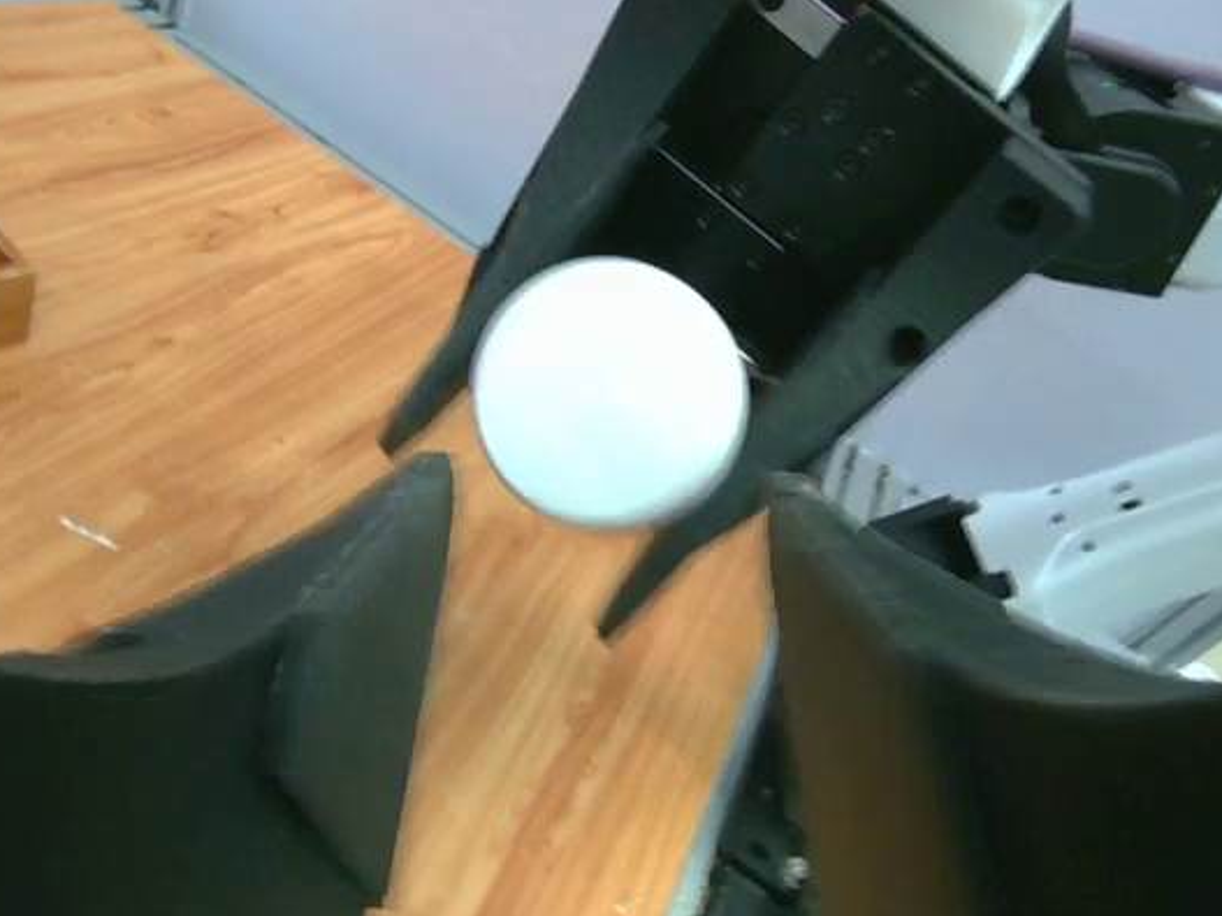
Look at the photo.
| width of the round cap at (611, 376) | 4.4cm |
